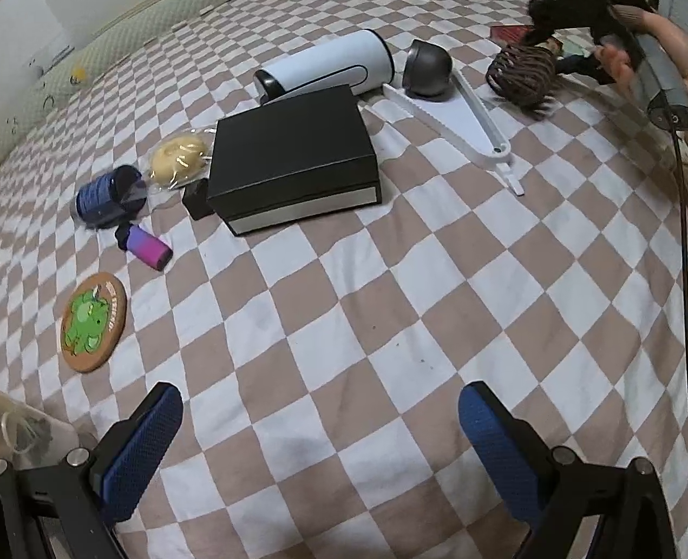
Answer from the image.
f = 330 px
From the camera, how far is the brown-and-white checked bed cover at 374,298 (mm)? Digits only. 202
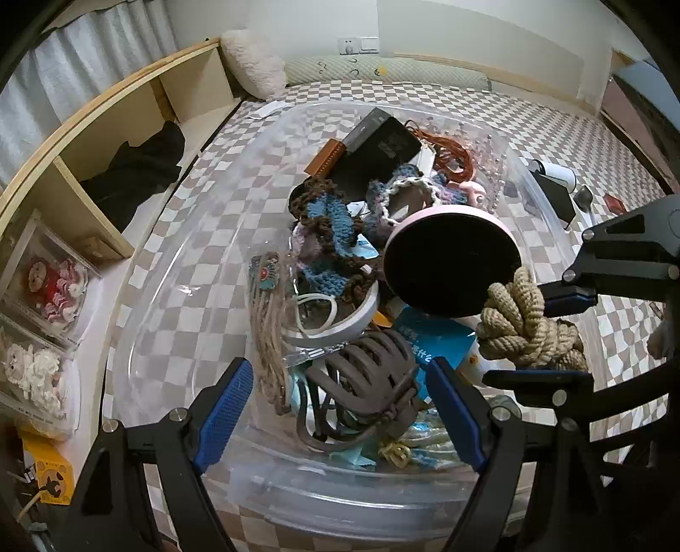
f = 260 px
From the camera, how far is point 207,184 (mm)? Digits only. 496
